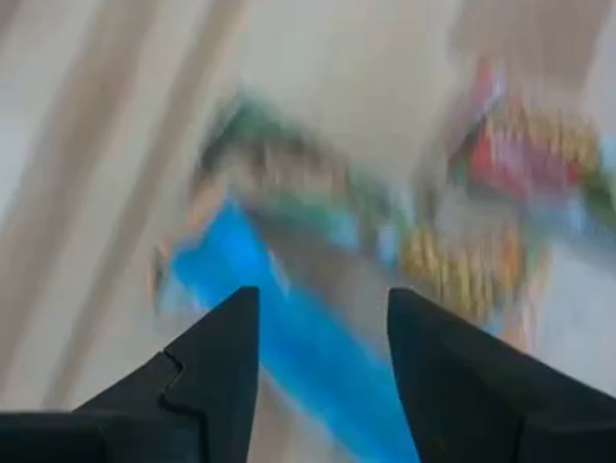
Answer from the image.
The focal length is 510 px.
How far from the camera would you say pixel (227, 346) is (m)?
~0.08 meters.
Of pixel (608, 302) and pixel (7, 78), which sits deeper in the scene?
Pixel (7, 78).
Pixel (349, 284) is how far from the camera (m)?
~0.17 meters.
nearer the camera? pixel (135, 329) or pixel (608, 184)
Pixel (608, 184).
